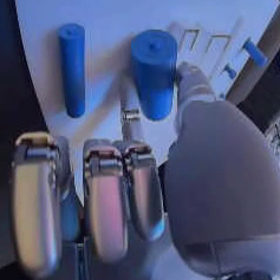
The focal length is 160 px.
Looking through the camera, the thick blue cylinder near (x=154, y=71) is about 4 inches away.
From where the picture was taken, the slimmer blue peg near (x=73, y=68) is about 3 inches away.
Measured along its longest side, the slimmer blue peg near (x=73, y=68) is about 2 inches.
The real-world distance between the thick blue cylinder near (x=154, y=71) and the slimmer blue peg near (x=73, y=68) is approximately 2 inches.
